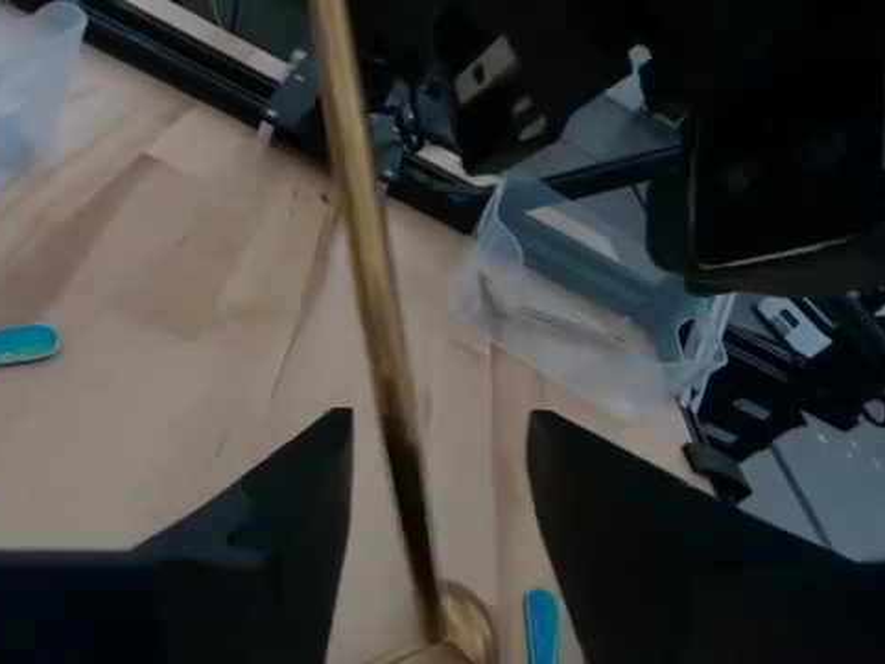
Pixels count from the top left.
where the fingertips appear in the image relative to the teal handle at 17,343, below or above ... below
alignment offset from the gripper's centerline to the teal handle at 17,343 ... left: 174 millimeters / down: 35 millimeters
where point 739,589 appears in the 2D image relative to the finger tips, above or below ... below
